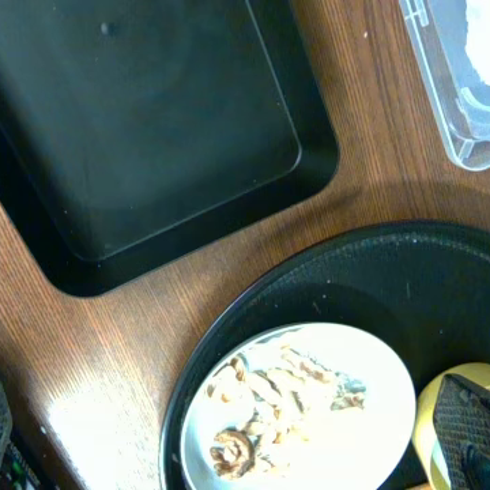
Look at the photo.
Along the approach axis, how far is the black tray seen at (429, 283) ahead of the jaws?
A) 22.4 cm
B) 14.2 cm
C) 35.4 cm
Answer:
A
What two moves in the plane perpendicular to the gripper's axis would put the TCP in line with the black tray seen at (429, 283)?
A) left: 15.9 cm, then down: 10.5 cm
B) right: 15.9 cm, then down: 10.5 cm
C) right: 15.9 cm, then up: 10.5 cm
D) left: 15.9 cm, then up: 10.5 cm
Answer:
B
